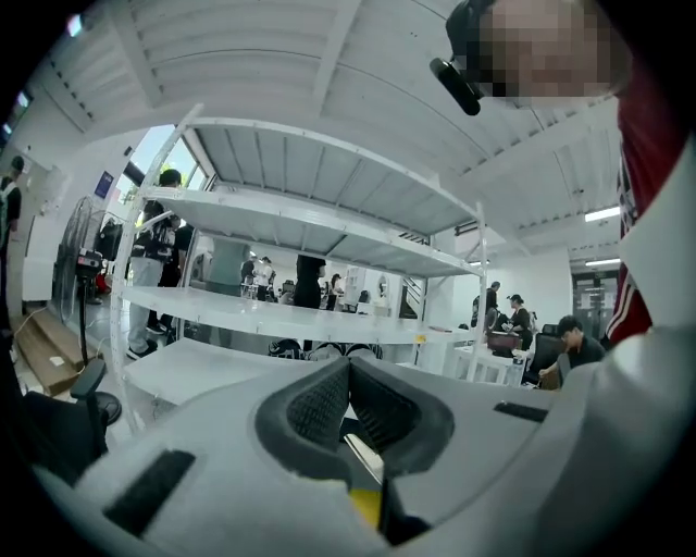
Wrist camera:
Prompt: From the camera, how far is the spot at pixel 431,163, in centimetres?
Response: About 163.0 centimetres from the camera.

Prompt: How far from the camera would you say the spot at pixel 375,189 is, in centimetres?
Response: About 101.1 centimetres.

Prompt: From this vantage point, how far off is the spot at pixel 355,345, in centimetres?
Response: The spot at pixel 355,345 sits about 153.2 centimetres away.

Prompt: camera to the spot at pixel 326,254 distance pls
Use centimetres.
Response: 118.9 centimetres or so.

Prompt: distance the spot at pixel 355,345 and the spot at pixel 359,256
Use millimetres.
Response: Just about 912 millimetres.

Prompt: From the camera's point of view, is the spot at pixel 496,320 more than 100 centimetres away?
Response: yes

